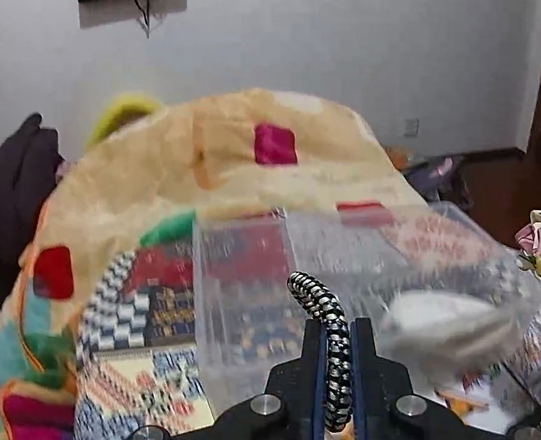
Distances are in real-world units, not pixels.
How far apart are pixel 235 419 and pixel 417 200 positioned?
677 millimetres

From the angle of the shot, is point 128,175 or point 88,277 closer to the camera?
point 88,277

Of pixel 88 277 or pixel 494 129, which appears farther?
pixel 494 129

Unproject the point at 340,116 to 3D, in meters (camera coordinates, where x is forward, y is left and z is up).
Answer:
(0.831, -0.154, 0.235)

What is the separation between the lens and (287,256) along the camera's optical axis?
364 millimetres

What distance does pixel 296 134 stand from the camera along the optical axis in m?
0.748

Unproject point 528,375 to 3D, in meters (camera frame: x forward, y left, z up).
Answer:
(0.243, -0.208, -0.130)

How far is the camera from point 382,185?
706 mm

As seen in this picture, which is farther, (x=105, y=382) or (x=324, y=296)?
(x=105, y=382)

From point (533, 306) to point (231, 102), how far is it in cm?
67.4

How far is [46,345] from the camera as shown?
1.478 feet

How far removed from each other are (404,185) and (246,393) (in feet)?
2.015

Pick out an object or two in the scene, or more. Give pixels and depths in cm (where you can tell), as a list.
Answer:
- clear plastic box (241, 306)
- black-and-white braided hair tie (325, 315)
- folded yellow blanket (229, 151): 69.9 cm

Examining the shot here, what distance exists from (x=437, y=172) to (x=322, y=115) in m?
0.804

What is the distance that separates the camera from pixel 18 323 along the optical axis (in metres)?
0.469

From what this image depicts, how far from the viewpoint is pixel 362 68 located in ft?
5.096

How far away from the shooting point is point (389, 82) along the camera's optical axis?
1.616 meters

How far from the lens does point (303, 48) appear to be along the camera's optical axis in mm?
1450
